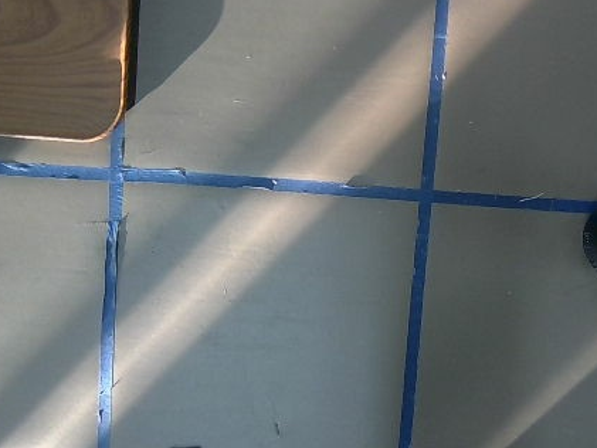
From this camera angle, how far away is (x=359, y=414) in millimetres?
522

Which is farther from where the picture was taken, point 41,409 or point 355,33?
point 41,409

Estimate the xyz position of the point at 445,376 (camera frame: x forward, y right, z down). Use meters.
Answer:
(0.514, 0.117, 0.121)

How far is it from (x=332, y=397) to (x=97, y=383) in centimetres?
18.7

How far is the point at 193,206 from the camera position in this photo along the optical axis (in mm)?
517

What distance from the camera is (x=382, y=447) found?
1.715ft

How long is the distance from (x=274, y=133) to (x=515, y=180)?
190 millimetres

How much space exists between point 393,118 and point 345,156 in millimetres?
47

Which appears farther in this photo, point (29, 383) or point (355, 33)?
point (29, 383)

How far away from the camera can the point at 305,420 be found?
0.53m

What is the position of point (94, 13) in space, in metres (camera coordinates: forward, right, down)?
(0.505, -0.152, -0.158)

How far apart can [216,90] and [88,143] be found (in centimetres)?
10.7

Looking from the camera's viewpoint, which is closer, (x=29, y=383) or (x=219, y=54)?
(x=219, y=54)

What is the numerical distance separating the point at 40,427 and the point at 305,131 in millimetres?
318

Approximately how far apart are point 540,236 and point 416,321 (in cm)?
11.8

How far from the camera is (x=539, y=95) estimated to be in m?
0.49

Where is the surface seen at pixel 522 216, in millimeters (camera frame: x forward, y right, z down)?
(498, 174, -6)

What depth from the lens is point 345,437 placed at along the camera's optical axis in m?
0.52

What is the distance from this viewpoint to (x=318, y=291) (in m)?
0.52

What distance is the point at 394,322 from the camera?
513 millimetres

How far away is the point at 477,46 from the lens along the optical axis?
0.49 m
